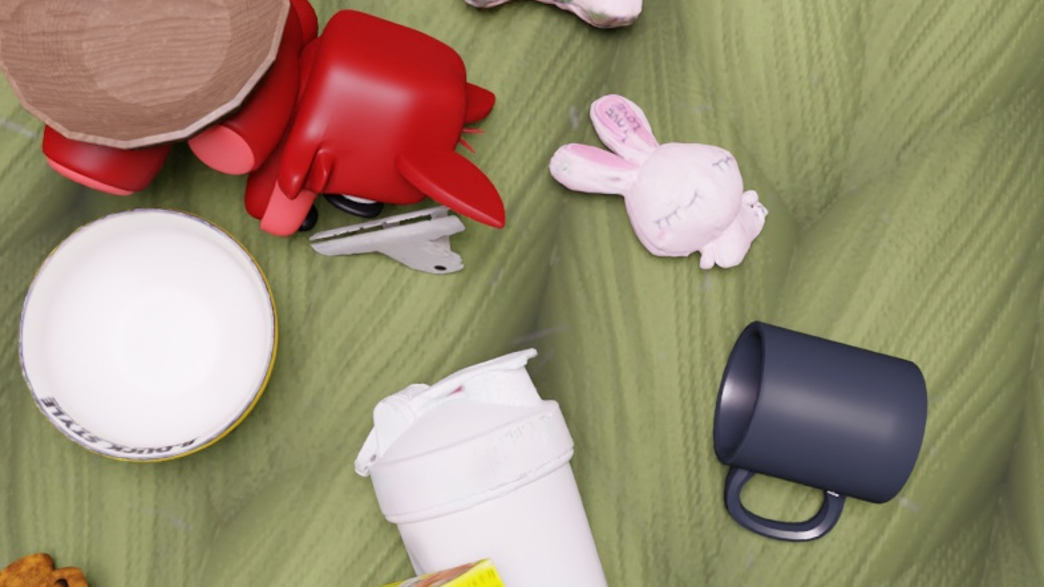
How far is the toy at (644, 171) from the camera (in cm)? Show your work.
Edges: (590, 105), (760, 233)
True size ≈ 10.8 cm
Apparent size = √((760 - 590)² + (233 - 105)²) = 213 px
Focal length ≈ 1220 px
Depth = focal length × true size / apparent size = 1220 × 10.8 / 213 = 61.9 cm
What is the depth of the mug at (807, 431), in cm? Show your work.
Edges: (785, 328), (785, 541)
True size ≈ 10.4 cm
Apparent size = 541 - 328 = 213 px
Depth = focal length × true size / apparent size = 1220 × 10.4 / 213 = 59.6 cm
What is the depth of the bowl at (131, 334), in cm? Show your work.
Edges: (18, 334), (277, 334)
True size ≈ 12.4 cm
Apparent size = 277 - 18 = 259 px
Depth = focal length × true size / apparent size = 1220 × 12.4 / 259 = 58.4 cm
